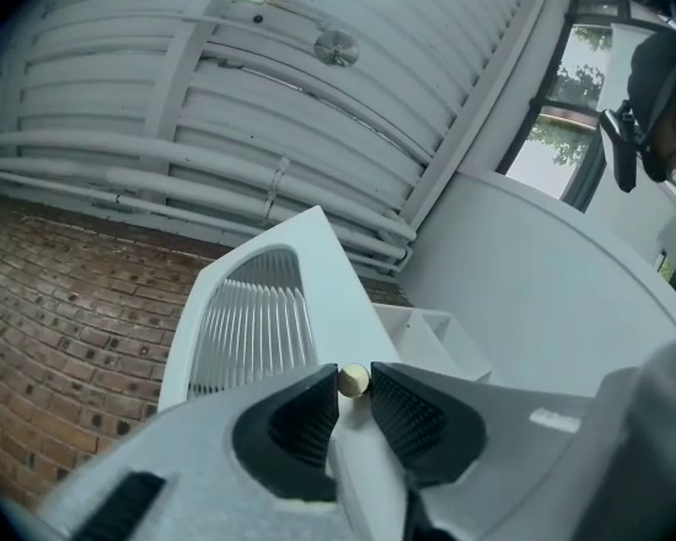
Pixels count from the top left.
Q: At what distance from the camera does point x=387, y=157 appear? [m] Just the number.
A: 1.3
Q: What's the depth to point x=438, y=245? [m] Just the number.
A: 1.3
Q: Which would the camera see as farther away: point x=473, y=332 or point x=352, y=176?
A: point x=352, y=176
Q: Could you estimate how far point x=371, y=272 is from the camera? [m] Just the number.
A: 1.5
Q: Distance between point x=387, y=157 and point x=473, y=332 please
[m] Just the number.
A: 1.4
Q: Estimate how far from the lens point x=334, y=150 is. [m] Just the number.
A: 1.1
